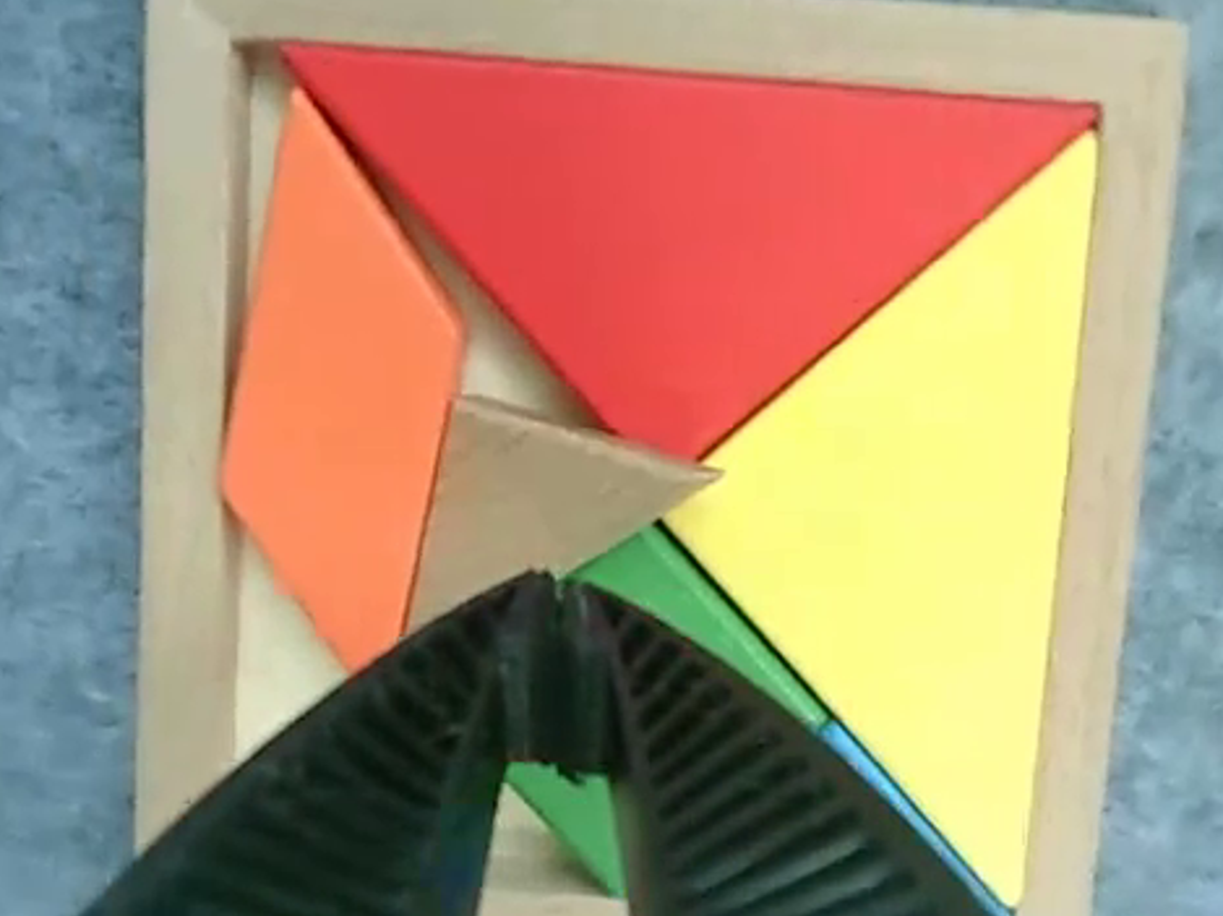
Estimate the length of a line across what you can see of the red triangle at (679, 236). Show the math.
True size ~ 4.4 cm
Opposite edges: (663, 448), (692, 76)
Apparent size = sqrt((692 - 663)**2 + (448 - 76)**2) = 373 px
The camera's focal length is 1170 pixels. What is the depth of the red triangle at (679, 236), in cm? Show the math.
Distance from the camera = focal length * true size / apparent size = 1170 * 4.4 / 373 = 13.8 cm
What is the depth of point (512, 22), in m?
0.139
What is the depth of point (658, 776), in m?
0.096
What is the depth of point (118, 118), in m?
0.147
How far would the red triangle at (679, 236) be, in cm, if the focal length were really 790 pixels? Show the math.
Distance from the camera = focal length * true size / apparent size = 790 * 4.4 / 373 = 9.3 cm
